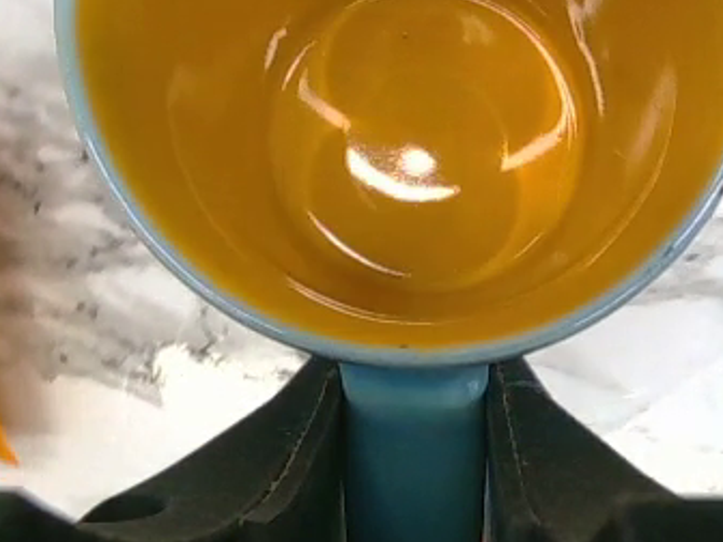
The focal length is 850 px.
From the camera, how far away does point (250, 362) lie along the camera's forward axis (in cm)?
33.1

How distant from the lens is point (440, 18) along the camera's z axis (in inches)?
5.87

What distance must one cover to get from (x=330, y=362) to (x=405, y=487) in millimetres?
21

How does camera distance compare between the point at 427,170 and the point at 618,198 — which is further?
the point at 427,170

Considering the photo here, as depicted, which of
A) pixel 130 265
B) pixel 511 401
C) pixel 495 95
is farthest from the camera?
pixel 130 265

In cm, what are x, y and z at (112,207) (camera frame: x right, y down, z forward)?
(-9.3, -2.4, 33.2)

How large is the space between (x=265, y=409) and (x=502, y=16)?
83mm

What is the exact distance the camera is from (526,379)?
0.117 metres

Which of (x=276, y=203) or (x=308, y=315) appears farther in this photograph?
(x=276, y=203)

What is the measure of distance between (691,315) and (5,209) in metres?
0.265

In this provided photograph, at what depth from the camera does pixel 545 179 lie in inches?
5.85

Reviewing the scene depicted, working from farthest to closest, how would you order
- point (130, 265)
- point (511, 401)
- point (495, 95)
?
point (130, 265) → point (495, 95) → point (511, 401)

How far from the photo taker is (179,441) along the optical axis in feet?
1.107

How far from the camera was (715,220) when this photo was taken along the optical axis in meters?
0.307

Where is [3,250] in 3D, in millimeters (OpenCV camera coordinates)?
(-136, -8, 338)

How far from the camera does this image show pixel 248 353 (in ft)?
1.086

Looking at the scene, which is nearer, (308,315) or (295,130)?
(308,315)

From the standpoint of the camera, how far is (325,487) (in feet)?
0.339

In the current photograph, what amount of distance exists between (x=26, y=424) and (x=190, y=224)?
0.854 ft

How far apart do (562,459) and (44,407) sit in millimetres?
293

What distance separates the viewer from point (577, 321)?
0.326 feet

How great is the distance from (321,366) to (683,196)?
0.187 feet

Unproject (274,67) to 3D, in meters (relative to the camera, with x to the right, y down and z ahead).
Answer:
(-0.015, -0.036, 0.149)
